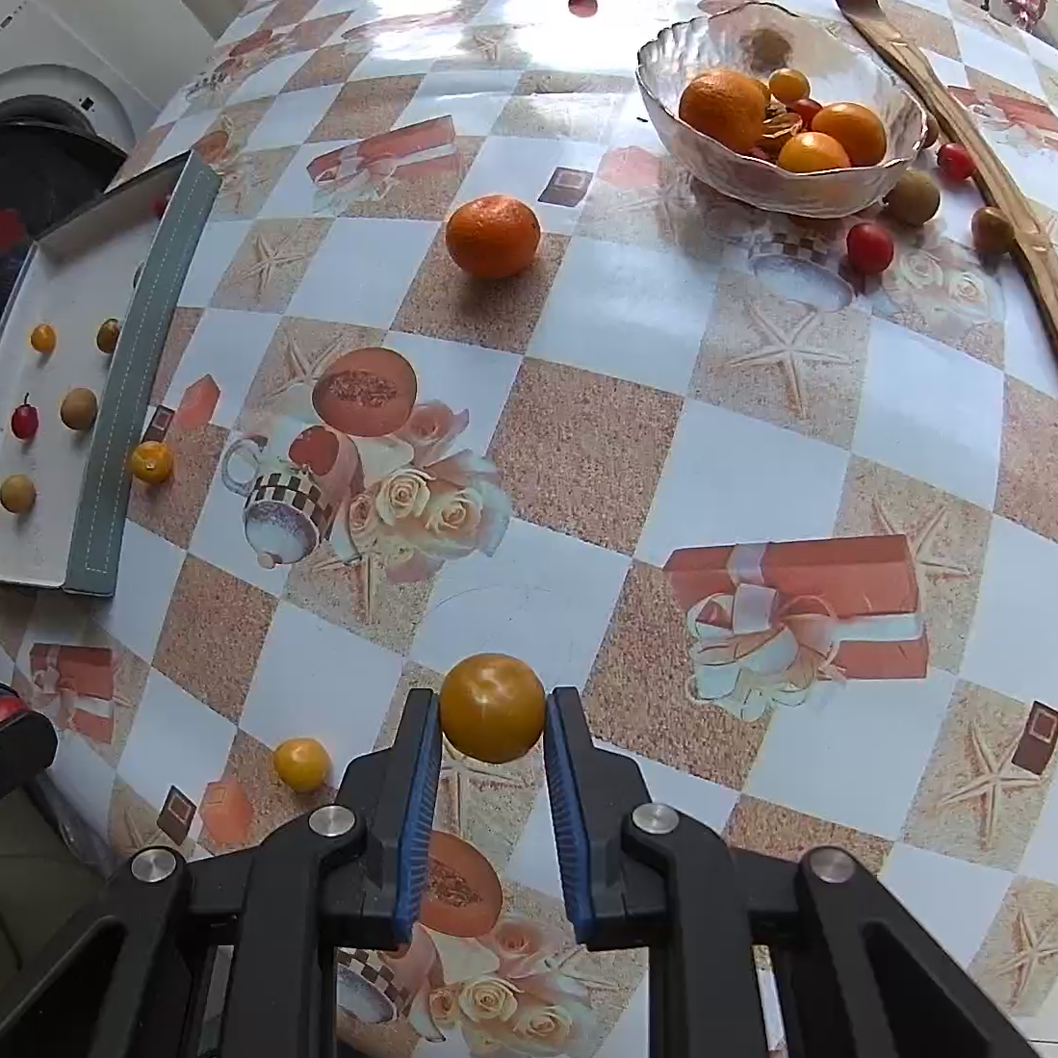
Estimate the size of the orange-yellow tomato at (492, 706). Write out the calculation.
Real span ≈ 2.3 cm
Opposite edges: (492, 653), (492, 763)
Apparent span = 763 - 653 = 110 px
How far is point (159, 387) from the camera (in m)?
0.29
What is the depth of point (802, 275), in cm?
19.8
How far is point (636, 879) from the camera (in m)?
0.07
